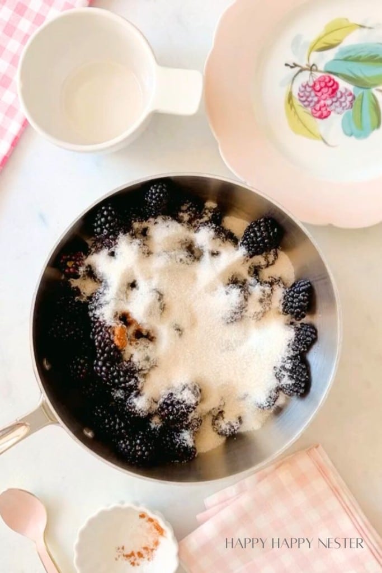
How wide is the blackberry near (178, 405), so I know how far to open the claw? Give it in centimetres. 2.0 cm, roughly.
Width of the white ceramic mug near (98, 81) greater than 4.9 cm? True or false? True.
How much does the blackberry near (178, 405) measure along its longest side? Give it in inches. 1.2 in end to end.
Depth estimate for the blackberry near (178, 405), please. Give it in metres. Roughly 0.562 m from the viewpoint.
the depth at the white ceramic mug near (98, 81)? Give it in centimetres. 61.2 cm or so.
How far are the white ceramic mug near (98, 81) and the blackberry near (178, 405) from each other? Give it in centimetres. It comes to 21.8 cm.
